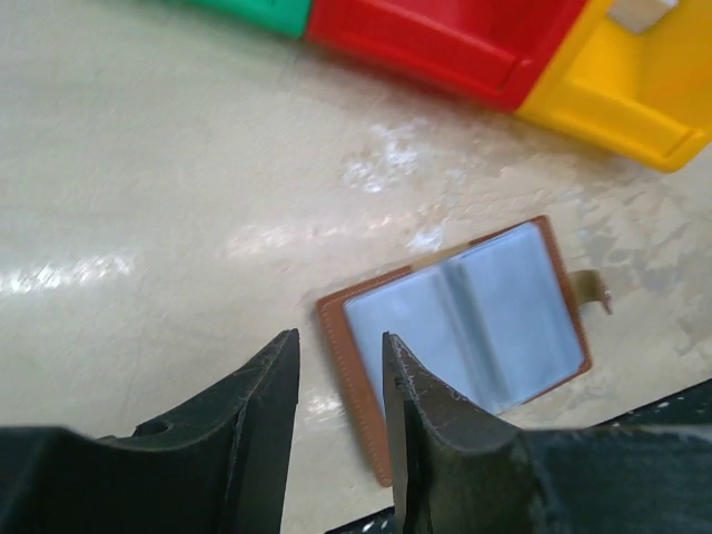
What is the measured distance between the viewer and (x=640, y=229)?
11.66 inches

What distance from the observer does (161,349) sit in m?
0.208

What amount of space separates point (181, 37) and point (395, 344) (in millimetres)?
196

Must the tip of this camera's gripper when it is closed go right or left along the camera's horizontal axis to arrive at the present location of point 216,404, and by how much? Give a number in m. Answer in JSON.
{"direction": "left", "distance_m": 0.021}

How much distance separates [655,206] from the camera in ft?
0.989

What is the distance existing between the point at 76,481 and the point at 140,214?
7.70 inches

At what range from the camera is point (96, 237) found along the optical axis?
0.665ft

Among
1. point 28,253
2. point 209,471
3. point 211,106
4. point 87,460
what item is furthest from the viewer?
point 211,106

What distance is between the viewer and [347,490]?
230 millimetres

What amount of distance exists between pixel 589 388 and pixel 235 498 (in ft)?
0.873

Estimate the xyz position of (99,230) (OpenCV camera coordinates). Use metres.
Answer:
(-0.125, -0.019, 0.203)

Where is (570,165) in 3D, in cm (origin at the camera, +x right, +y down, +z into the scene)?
(13.6, -6.9, 28.2)

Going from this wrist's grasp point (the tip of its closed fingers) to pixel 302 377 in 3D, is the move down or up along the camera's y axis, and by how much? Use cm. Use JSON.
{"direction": "down", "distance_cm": 3.1}

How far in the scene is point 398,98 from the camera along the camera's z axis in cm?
25.0

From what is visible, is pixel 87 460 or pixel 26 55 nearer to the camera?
pixel 87 460

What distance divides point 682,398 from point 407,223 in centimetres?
23.2

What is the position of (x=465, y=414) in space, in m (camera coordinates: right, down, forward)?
(0.019, 0.027, 0.080)

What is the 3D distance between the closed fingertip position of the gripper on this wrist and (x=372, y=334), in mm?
80

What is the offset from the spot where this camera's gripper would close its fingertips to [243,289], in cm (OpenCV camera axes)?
(-5.3, -1.5, 7.2)

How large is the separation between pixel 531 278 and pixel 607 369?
91 millimetres

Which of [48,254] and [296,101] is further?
[296,101]

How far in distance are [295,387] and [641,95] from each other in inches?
12.14

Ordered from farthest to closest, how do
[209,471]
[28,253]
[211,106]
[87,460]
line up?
[211,106]
[28,253]
[209,471]
[87,460]

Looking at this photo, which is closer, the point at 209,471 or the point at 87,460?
the point at 87,460

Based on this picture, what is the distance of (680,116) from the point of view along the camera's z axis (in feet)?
0.865

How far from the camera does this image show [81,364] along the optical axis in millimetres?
198

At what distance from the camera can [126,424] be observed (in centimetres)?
20.2
